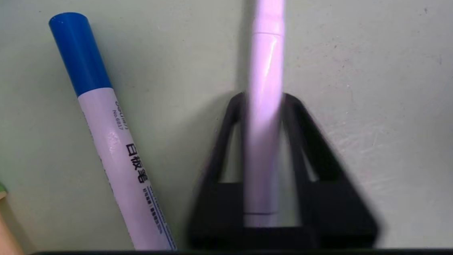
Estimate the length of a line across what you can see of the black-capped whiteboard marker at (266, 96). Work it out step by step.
Physical span ≈ 1.6 cm
Endpoints: (247, 95), (281, 97)
Span in the image = √((281 − 247)² + (97 − 95)²) = 34 px
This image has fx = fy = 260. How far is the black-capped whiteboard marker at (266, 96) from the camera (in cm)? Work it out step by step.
Depth = focal length × physical span ÷ span in the image = 260 × 1.6 ÷ 34 = 12.2 cm
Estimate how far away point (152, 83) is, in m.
0.135
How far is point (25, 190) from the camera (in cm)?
13.2
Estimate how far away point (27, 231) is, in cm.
13.1
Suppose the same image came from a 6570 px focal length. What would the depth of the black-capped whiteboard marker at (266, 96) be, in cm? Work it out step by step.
Depth = focal length × physical span ÷ span in the image = 6570 × 1.6 ÷ 34 = 309.2 cm
